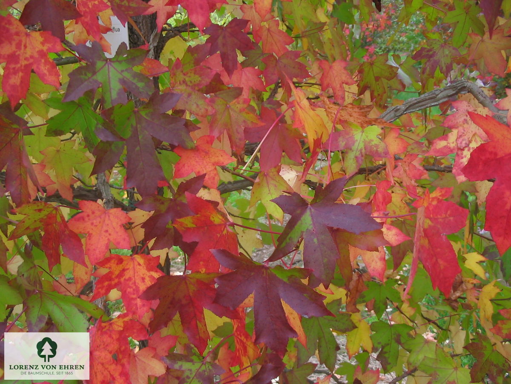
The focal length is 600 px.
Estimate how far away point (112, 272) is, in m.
0.730
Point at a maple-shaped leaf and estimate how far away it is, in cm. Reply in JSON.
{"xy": [265, 301], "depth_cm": 62.3}
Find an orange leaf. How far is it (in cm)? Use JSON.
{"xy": [100, 228], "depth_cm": 75.4}
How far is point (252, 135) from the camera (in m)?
0.836
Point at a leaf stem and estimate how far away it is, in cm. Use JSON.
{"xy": [263, 140], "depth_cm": 78.9}
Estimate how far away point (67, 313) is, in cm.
70.7
